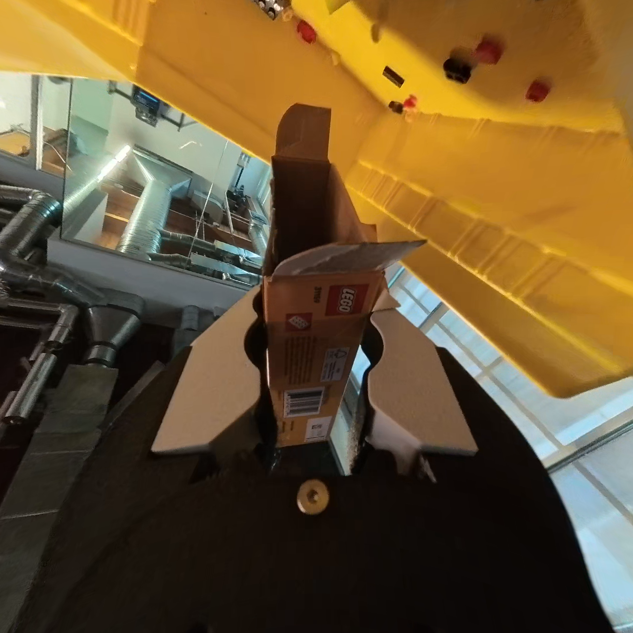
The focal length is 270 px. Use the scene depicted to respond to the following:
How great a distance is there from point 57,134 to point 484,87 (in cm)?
537.3

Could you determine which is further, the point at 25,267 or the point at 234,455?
the point at 25,267

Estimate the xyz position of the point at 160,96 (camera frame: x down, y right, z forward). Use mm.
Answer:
(-178, -126, 215)

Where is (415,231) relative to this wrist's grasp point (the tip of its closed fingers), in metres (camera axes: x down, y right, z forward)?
(-0.048, 0.075, 0.048)

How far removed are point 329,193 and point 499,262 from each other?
110 mm

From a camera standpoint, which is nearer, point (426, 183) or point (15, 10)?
point (15, 10)

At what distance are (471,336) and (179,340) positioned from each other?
278.6 cm

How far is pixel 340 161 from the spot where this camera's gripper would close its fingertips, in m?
0.20

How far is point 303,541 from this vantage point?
4.5 cm

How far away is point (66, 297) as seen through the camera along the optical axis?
2.35 meters

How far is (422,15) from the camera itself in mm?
120

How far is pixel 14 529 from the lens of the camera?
127.1cm

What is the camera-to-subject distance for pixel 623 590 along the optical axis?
1.56 meters

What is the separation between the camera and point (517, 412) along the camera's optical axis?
212.2cm

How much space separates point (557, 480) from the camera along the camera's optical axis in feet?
6.09

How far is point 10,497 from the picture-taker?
1.34m

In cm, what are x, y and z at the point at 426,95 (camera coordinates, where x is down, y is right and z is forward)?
(-15.4, 7.6, 18.4)

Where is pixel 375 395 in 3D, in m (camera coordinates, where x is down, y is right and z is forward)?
(0.022, 0.017, 0.075)

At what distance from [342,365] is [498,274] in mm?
100

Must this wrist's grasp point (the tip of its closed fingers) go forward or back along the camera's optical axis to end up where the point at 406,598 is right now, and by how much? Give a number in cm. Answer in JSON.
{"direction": "back", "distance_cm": 11.3}

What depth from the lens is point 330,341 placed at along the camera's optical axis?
0.12 metres

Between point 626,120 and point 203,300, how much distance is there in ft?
10.98

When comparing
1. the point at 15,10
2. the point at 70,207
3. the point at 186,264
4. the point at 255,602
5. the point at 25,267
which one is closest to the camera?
the point at 255,602

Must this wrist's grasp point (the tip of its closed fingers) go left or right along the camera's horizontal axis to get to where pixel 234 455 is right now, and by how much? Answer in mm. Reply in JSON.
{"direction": "left", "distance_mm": 20}

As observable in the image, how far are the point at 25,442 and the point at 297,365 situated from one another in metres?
2.54

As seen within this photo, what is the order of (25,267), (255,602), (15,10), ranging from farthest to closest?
(25,267)
(15,10)
(255,602)

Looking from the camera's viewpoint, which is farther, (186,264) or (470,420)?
(186,264)
